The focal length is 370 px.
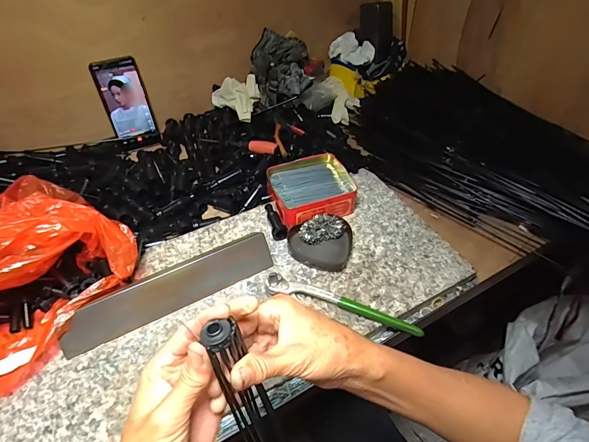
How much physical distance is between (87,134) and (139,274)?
13.14 inches

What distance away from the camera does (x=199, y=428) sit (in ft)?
0.813

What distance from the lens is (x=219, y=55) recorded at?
74.6 centimetres

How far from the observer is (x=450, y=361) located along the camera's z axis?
3.607ft

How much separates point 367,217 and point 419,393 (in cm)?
31.9

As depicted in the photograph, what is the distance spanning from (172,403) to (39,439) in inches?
10.22

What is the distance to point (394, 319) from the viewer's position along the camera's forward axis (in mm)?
447

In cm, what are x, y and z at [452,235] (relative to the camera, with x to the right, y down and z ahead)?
(25.0, 2.3, 57.8)

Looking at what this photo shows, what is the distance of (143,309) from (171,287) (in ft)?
0.134

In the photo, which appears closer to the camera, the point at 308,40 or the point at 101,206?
the point at 101,206

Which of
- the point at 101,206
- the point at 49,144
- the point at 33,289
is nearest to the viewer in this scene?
the point at 33,289

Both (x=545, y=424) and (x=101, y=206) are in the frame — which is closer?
(x=545, y=424)

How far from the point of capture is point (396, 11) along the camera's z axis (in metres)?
0.776

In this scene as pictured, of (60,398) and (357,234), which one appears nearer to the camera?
(60,398)

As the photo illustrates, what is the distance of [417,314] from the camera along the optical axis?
48.8 centimetres

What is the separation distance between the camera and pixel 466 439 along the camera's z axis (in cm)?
31.2

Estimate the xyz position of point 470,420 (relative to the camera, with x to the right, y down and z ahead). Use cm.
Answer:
(14.7, 16.7, 30.6)

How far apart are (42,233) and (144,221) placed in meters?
0.169

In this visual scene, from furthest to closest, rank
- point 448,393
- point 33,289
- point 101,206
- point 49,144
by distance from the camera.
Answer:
point 49,144 → point 101,206 → point 33,289 → point 448,393

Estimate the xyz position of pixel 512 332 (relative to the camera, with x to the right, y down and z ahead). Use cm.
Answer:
(49.1, 25.0, 82.5)

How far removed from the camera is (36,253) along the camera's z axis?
15.73 inches

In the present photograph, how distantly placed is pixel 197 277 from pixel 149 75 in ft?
1.423

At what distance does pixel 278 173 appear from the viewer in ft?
1.947
